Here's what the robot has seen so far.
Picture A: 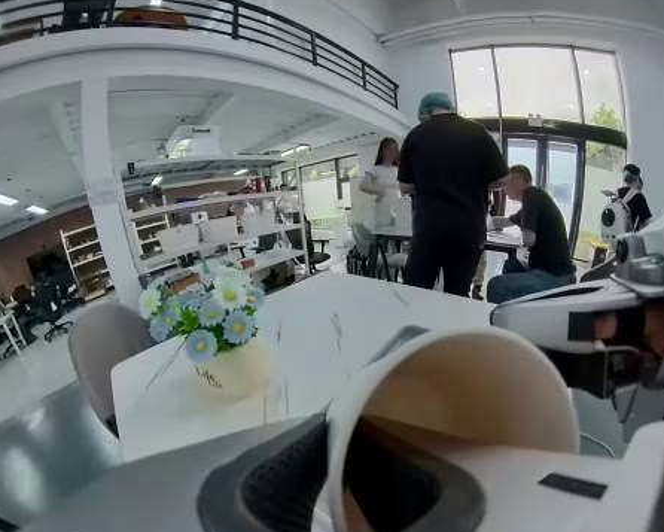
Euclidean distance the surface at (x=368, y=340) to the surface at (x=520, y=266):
1.6 metres
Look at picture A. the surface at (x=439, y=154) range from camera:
0.9 metres
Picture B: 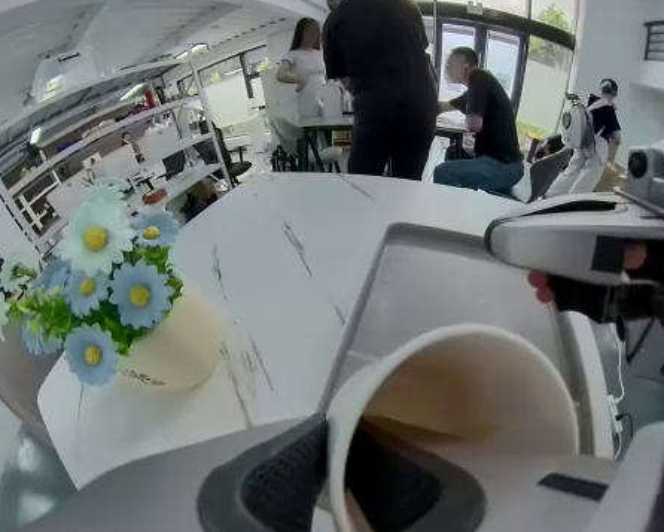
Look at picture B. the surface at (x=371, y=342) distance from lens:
0.2 metres
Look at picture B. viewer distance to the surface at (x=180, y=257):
0.3 metres
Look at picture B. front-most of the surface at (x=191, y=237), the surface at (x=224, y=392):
the surface at (x=224, y=392)
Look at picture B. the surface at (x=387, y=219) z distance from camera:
0.4 metres
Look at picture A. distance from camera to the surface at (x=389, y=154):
2.3 metres
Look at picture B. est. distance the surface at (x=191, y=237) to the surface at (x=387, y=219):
0.4 metres
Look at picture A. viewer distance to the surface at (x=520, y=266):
1.4 metres
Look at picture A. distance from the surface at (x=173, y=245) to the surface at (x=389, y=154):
2.3 metres
